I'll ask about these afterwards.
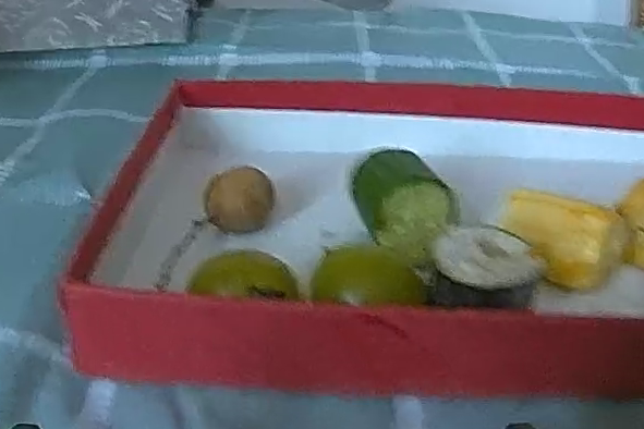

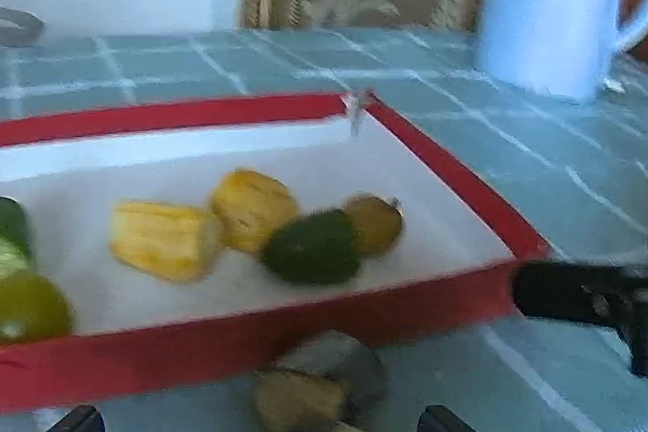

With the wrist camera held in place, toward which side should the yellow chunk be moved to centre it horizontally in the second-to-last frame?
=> left
